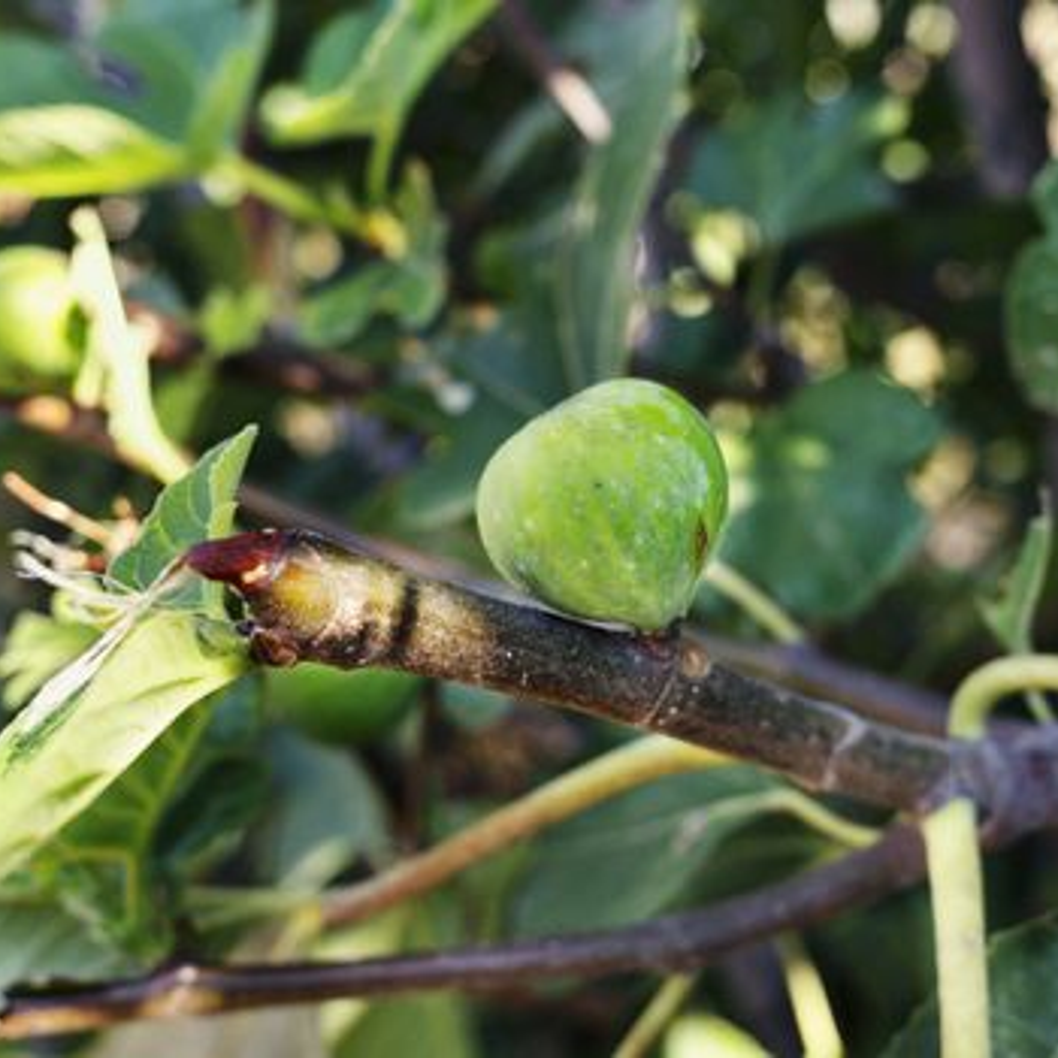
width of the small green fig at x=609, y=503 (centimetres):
3.0
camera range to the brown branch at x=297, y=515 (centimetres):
49.5
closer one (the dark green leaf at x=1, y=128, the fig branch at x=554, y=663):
fig branch
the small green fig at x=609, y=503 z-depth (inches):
12.8
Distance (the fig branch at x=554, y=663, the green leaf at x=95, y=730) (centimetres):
5.4
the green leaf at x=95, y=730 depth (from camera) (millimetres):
301
